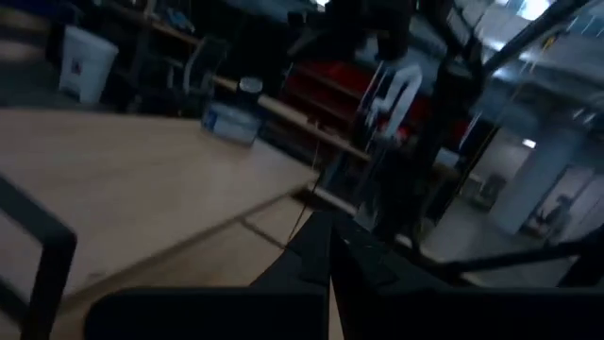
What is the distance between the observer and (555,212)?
4354 mm

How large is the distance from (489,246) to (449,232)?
0.64m

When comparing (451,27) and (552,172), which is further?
(552,172)

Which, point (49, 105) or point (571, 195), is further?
point (571, 195)

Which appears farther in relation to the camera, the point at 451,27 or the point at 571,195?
the point at 571,195

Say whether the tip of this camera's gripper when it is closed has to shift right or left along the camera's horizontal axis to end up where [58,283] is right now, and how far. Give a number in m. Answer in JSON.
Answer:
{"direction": "left", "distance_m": 0.103}

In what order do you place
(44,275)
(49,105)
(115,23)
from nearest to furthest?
(44,275) → (49,105) → (115,23)

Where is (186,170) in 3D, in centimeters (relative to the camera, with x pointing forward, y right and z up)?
(28.6, -11.0, 0.2)

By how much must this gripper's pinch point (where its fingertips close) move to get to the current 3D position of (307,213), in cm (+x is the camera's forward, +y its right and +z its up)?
(60.8, -0.3, -7.7)

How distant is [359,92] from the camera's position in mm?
3585

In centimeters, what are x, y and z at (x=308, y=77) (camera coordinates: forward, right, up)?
(366.4, 4.8, 113.6)

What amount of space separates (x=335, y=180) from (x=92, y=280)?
3329mm

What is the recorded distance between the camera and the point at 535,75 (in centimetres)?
416.6

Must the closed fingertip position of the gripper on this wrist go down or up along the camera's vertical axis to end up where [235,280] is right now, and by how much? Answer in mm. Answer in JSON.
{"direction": "down", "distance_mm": 123}

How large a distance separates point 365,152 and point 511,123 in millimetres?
2854

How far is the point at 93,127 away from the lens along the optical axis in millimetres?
280

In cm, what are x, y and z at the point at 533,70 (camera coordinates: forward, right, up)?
(416.5, 316.0, 140.9)

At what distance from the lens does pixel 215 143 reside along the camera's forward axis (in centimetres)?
40.3

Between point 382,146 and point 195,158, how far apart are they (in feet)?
8.56

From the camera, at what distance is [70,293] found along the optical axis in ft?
0.42

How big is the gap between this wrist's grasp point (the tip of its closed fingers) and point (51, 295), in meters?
0.11

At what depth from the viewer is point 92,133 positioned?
0.27 metres

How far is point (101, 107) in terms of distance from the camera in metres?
3.11

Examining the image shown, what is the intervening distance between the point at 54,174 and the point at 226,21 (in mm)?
3922

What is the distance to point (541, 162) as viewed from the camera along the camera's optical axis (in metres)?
4.33

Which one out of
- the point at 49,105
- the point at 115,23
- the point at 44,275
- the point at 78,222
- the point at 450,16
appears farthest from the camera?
the point at 115,23

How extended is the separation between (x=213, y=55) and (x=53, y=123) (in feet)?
11.43
